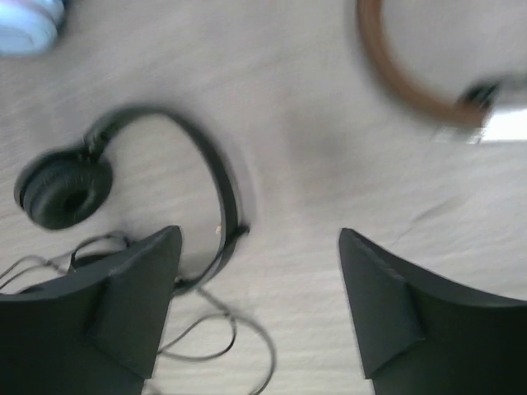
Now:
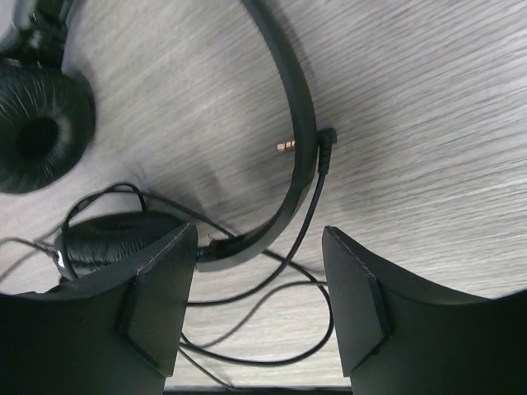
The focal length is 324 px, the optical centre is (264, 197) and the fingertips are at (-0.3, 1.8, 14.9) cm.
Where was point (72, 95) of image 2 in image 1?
[103, 178]
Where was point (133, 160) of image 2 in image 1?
[129, 219]
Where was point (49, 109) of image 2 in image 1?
[88, 185]
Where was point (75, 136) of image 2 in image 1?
[95, 199]
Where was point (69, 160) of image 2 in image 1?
[88, 212]
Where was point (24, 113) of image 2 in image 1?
[75, 187]
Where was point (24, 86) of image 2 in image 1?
[80, 174]
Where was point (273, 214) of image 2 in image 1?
[210, 262]
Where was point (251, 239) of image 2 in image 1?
[198, 277]
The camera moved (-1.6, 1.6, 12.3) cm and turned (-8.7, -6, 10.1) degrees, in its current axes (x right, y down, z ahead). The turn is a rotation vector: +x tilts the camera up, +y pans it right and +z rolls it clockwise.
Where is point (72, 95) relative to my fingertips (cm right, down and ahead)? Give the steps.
Same point in image 1: (103, 178)
Lens distortion: small
Without the rotation = (103, 178) rotated by (8.7, 6, -10.1) degrees = (136, 155)
Disparity in x = 136 - 72 = 64 px
Pixels from centre = 136 - 264 = -128 px
Depth = (focal length · move right - pixels from centre · move ahead) / disparity = (324 · (-1.6) - (-128) · 12.3) / 64 = (-518.4 - (-1574.4)) / 64 = 1056 / 64 = 16.5 cm
Right of the camera ≈ -10.0 cm
Down from the camera ≈ -5.2 cm
From the fingertips = (right, down, depth) - fingertips = (-10.0, -5.2, 16.5) - (-0.3, 1.8, 14.9) = (-9.7, -7.0, 1.6) cm
Between the fingers? no
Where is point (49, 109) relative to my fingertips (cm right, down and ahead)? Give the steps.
Same point in image 1: (88, 185)
Lens distortion: small
Without the rotation = (88, 185) rotated by (8.7, 6, -10.1) degrees = (125, 164)
Disparity in x = 125 - 49 = 76 px
Pixels from centre = 125 - 264 = -139 px
Depth = (focal length · move right - pixels from centre · move ahead) / disparity = (324 · (-1.6) - (-139) · 12.3) / 76 = (-518.4 - (-1709.7)) / 76 = 1191.3 / 76 = 15.7 cm
Right of the camera ≈ -10.6 cm
Down from the camera ≈ -4.3 cm
From the fingertips = (right, down, depth) - fingertips = (-10.6, -4.3, 15.7) - (-0.3, 1.8, 14.9) = (-10.3, -6.1, 0.8) cm
Between the fingers? no
